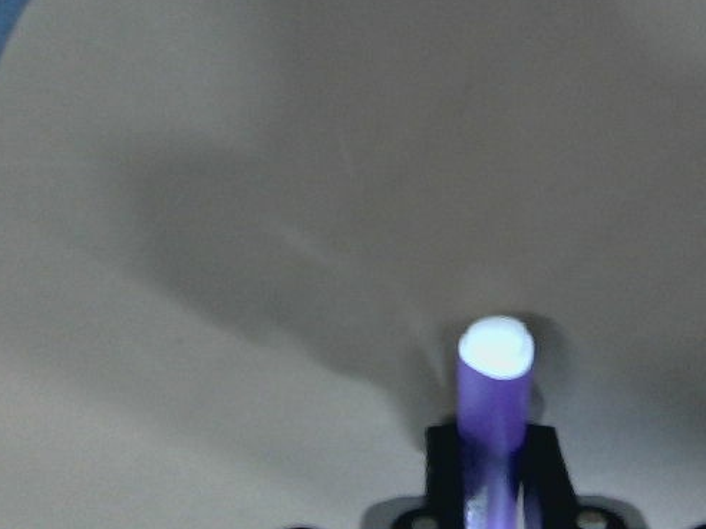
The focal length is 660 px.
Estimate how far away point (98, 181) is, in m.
0.122
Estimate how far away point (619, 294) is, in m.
0.137
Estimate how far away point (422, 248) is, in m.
0.131
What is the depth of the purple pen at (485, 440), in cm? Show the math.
Actual size ~ 1.3 cm
Edges: (462, 440), (523, 440)
Apparent size = 523 - 462 = 61 px
Depth = focal length * actual size / apparent size = 660 * 1.3 / 61 = 14.1 cm
